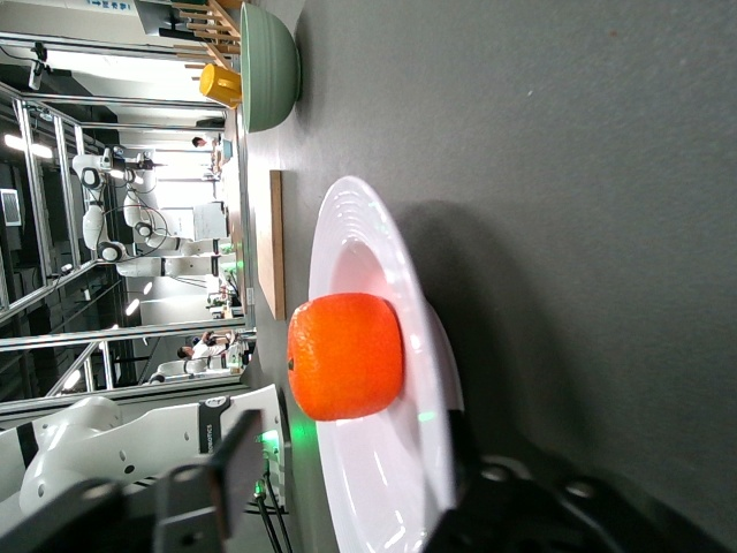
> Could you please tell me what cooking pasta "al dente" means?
Cooked until still firm to the bite
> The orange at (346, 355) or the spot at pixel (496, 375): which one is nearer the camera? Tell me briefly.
The spot at pixel (496, 375) is nearer.
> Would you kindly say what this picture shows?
The picture, turned on its side, shows an orange fruit on a white plate on a grey surface, with a green bowl, a wooden board and robot arms in view.
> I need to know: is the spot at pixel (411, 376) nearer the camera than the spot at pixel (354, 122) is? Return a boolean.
True
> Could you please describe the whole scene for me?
The view is rotated sideways and shows a grey work surface with an orange fruit on a white plate, a wooden board, a green bowl and a yellow mug. Dark gripper parts reach in at the edge of the view, near a white robot arm. In the background there are metal frames, more white robot arms, bright lights and a couple of people.
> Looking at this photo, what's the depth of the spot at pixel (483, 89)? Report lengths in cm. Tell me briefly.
16.1 centimeters, roughly.
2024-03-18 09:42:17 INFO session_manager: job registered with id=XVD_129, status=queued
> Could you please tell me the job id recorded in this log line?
The job id is XVD_129.
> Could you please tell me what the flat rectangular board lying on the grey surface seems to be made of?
It seems to be made of wood.
